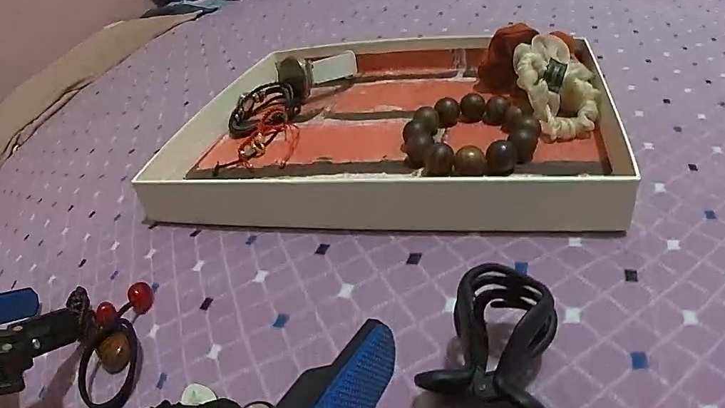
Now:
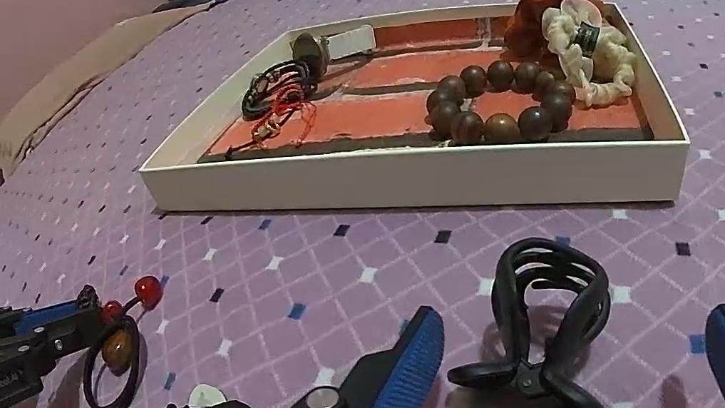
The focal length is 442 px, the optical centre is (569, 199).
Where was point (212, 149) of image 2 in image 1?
[200, 164]
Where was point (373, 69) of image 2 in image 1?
[353, 94]
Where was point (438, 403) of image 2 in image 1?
[403, 406]
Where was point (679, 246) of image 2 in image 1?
[628, 273]
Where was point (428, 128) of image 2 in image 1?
[403, 156]
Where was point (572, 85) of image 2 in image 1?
[538, 119]
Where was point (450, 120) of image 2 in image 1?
[423, 150]
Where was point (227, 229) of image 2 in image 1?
[214, 242]
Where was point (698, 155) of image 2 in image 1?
[653, 189]
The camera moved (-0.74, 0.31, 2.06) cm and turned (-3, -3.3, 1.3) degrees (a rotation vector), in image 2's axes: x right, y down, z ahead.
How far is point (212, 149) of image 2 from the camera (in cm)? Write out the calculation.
Same point in image 1: (200, 164)
Lens distortion: too large to triangulate
Depth ≈ 25.3 cm
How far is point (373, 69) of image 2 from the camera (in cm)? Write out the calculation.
Same point in image 1: (353, 94)
Lens distortion: too large to triangulate
Depth ≈ 34.3 cm
